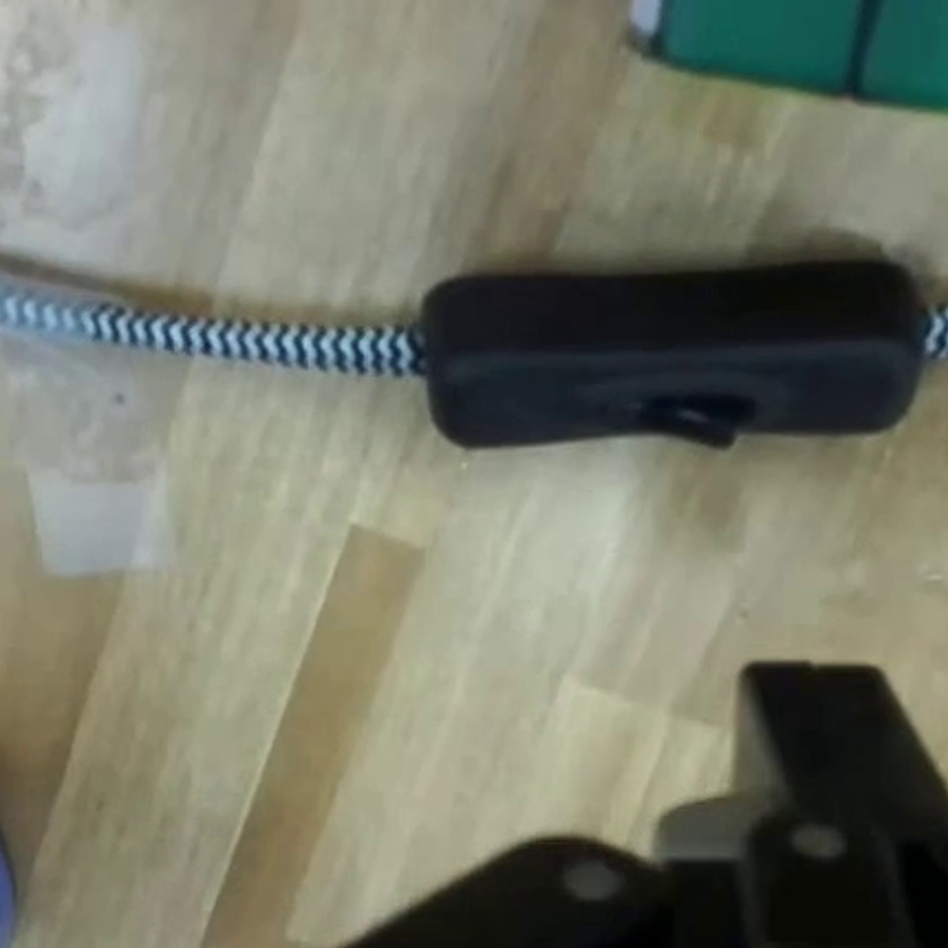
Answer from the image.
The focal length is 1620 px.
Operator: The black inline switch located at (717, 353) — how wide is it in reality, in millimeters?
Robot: 19 millimeters.
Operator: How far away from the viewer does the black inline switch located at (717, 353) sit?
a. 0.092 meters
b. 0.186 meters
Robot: b.
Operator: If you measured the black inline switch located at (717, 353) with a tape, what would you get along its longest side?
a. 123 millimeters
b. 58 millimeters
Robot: b.
